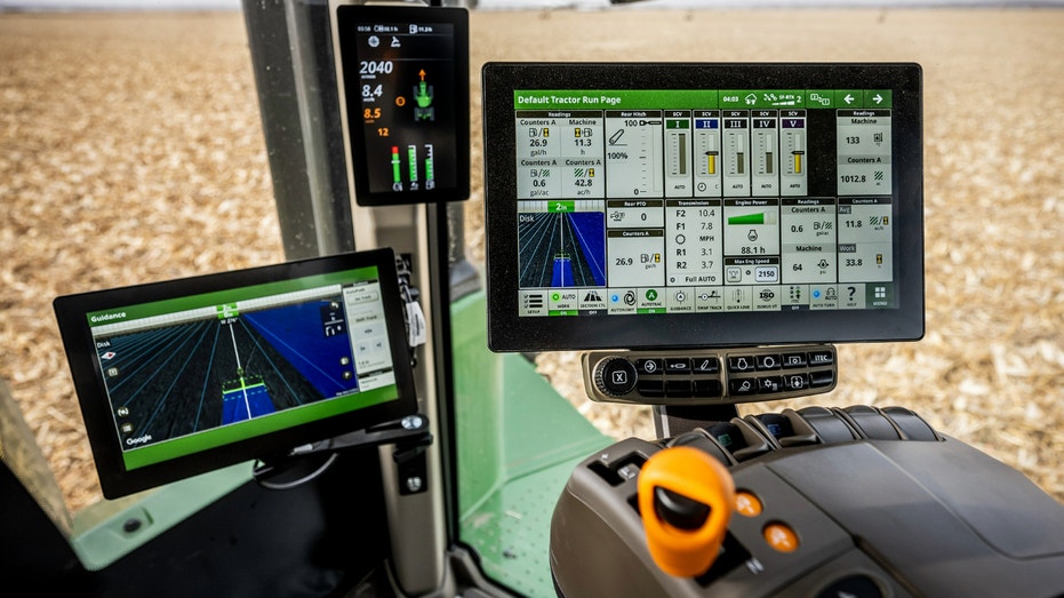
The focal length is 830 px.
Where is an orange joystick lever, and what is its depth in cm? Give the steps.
Location: (685, 509)
Edge pixels: (682, 446), (687, 576)
Apparent size = sqrt((687 - 682)^2 + (576 - 446)^2) = 130 px
Physical size ≈ 6.7 cm
Distance = focal length * physical size / apparent size = 830 * 6.7 / 130 = 42.8 cm
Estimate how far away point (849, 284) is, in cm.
64.7
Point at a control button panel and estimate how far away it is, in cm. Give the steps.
Location: (709, 374)
Edge pixels: (585, 379), (837, 372)
Apparent size = sqrt((837 - 585)^2 + (379 - 372)^2) = 252 px
Physical size ≈ 19.4 cm
Distance = focal length * physical size / apparent size = 830 * 19.4 / 252 = 63.9 cm
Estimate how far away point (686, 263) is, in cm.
64.4
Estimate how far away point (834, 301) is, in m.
0.65
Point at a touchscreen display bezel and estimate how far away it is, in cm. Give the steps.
Location: (698, 324)
Edge pixels: (486, 214), (921, 207)
Apparent size = sqrt((921 - 486)^2 + (214 - 207)^2) = 435 px
Physical size ≈ 33.4 cm
Distance = focal length * physical size / apparent size = 830 * 33.4 / 435 = 63.7 cm
